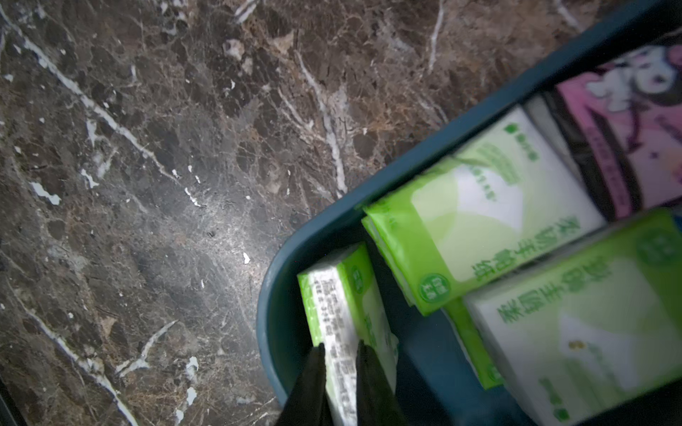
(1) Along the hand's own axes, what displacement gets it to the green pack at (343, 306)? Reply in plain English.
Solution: The fingertips need to go 2 mm right, 9 mm up and 15 mm forward.
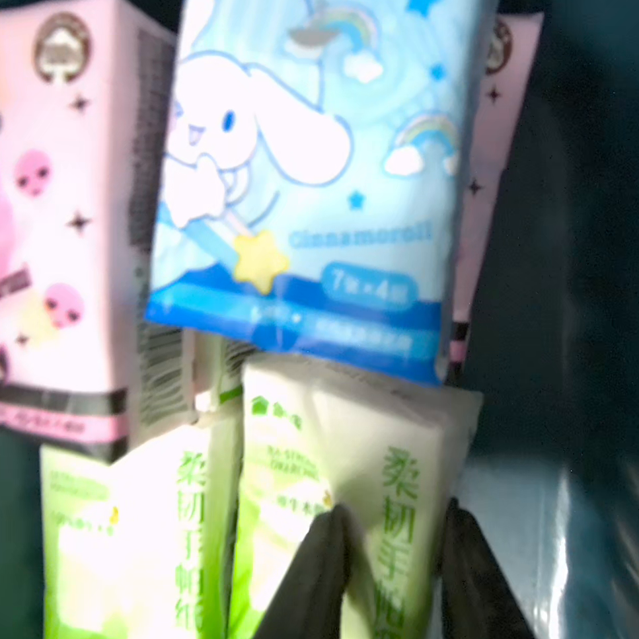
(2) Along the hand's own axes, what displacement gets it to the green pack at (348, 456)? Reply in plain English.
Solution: The fingertips need to go 8 mm left, 21 mm up and 1 mm back.
